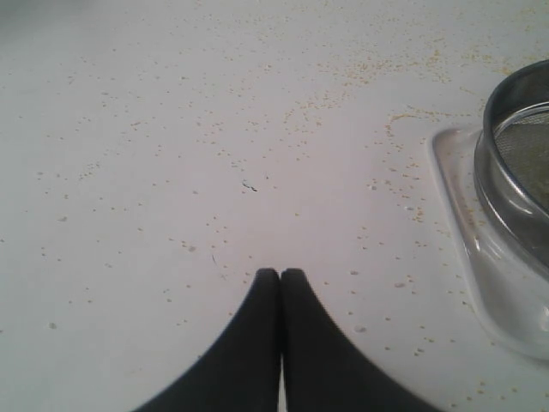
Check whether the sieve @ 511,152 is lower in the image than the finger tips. No.
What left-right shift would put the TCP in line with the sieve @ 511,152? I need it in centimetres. Estimate: 18.2 centimetres to the right.
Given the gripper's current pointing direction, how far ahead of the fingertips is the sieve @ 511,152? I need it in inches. It's 8.5 inches.
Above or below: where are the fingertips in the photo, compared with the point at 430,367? The fingertips appear above the point at 430,367 in the photo.
